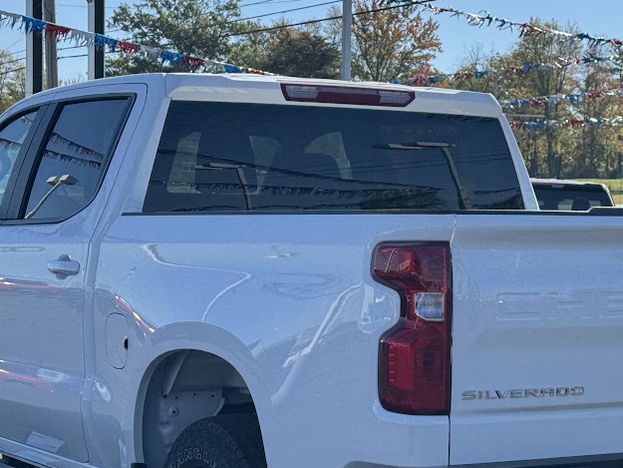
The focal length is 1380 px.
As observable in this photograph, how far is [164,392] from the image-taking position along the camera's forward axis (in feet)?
17.0

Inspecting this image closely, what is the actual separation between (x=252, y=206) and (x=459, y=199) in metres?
0.99

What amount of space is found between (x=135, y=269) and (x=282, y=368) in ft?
3.60

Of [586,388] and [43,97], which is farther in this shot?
[43,97]

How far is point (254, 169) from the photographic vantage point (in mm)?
5874

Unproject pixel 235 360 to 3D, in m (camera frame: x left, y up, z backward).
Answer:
(0.24, -0.41, -4.46)

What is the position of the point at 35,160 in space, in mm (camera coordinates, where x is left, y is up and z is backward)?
(1246, 331, -6359)

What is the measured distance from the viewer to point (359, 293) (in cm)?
398

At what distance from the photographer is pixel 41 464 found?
5978 millimetres

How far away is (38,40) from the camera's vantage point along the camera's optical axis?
71.1 feet

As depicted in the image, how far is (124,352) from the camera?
5169 millimetres

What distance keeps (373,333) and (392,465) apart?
379 mm

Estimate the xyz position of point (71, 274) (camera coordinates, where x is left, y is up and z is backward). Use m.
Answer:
(0.95, -0.16, -5.56)

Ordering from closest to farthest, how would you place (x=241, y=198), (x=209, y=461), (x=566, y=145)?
(x=209, y=461), (x=241, y=198), (x=566, y=145)

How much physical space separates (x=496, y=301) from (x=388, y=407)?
1.42 ft

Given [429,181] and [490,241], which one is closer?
[490,241]

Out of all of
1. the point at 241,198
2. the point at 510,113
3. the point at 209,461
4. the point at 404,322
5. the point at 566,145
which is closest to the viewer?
the point at 404,322

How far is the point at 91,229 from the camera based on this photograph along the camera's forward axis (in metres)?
5.55

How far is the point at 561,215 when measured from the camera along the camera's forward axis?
4050mm

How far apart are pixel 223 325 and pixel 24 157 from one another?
7.53 feet

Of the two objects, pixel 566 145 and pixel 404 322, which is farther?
pixel 566 145

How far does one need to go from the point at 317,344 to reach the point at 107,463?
1.63 m

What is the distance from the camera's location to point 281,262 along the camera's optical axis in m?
4.37
